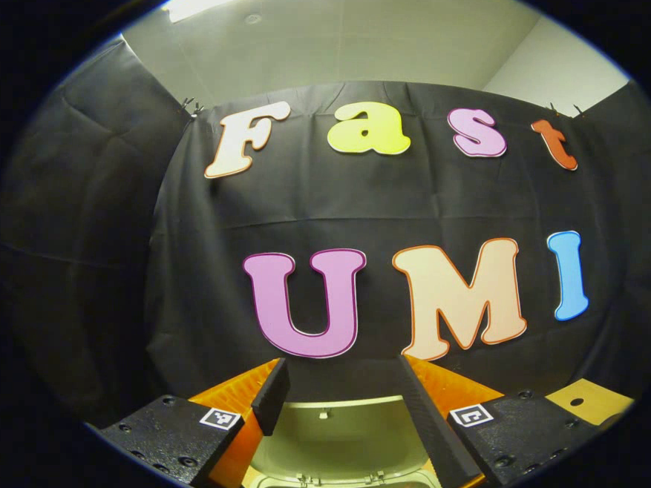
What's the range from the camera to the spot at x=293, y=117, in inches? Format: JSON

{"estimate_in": 24.6}

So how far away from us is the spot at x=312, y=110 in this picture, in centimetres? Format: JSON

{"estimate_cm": 62.5}

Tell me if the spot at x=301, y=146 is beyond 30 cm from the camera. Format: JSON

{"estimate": true}

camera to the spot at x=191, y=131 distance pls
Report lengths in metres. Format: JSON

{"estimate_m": 0.677}

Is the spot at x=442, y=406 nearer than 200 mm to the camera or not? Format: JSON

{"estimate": true}

